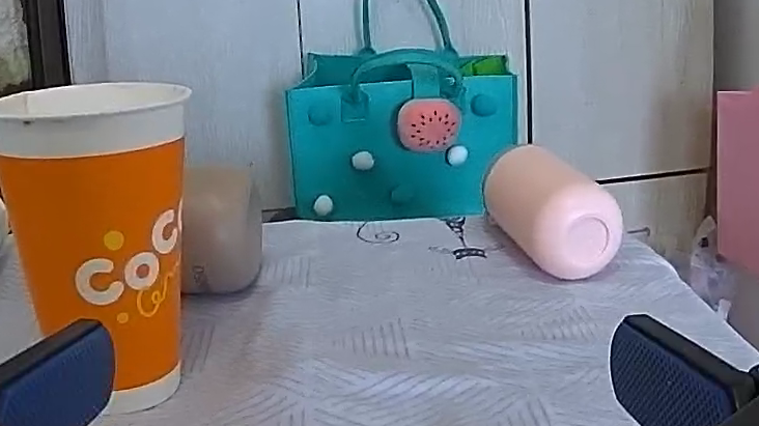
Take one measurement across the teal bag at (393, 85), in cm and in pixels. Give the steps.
True size ≈ 29.0 cm
Endpoints: (286, 91), (515, 79)
Size in the image = √((515 − 286)² + (91 − 79)²) = 229 px
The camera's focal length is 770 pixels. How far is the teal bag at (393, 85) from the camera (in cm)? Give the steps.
Distance = focal length × true size / size in the image = 770 × 29.0 / 229 = 97.5 cm
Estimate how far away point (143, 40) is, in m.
1.112
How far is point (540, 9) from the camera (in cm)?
117.3
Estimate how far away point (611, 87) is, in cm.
121.5
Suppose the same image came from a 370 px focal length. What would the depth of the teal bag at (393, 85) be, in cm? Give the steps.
Distance = focal length × true size / size in the image = 370 × 29.0 / 229 = 46.9 cm
